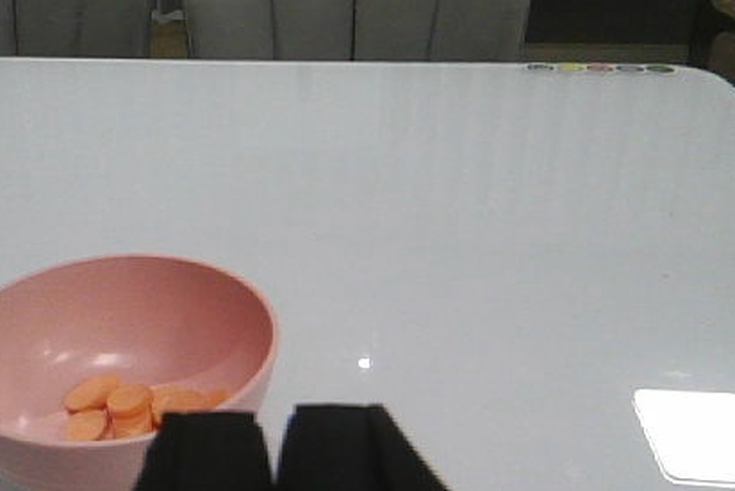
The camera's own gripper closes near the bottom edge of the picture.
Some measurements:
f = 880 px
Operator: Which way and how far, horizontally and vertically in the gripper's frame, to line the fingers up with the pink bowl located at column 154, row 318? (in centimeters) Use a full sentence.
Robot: The sideways and vertical offset from the gripper's axis to the pink bowl located at column 154, row 318 is 5.3 centimeters left and 11.5 centimeters down.
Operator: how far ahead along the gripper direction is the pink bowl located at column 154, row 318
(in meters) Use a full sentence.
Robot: Along the gripper's pointing direction, the pink bowl located at column 154, row 318 lies ahead of the fingertips by 0.282 meters.
